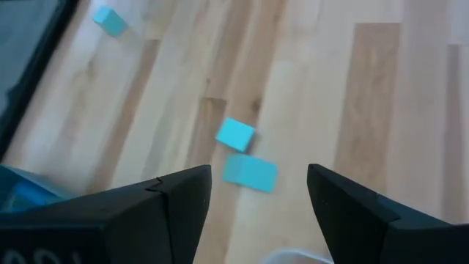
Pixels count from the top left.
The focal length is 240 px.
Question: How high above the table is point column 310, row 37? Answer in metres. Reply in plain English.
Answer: Its height is 0.000 m.

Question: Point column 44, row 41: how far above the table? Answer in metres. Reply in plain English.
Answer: It's 0.016 m up.

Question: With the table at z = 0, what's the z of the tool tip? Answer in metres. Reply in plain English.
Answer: The drop is 0.148 m.

